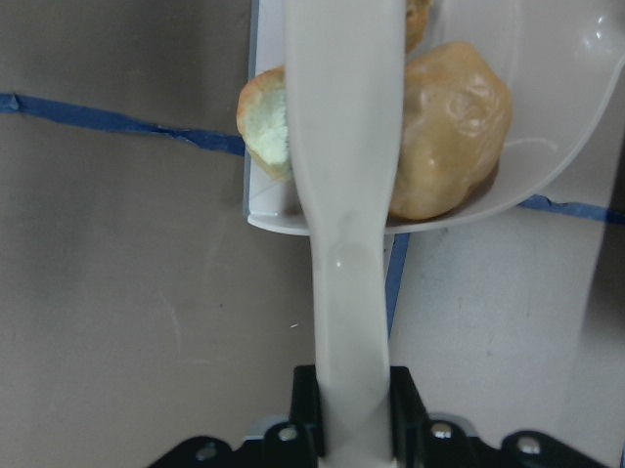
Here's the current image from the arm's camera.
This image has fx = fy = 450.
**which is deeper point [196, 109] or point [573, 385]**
Point [573, 385].

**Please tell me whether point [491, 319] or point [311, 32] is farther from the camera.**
Looks like point [491, 319].

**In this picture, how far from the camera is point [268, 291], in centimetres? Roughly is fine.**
Depth: 26 cm.

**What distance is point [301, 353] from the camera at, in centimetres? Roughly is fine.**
I'd say 28 cm.

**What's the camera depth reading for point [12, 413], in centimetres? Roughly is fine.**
24 cm from the camera.

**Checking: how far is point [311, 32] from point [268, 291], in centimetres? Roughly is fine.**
Close to 16 cm.

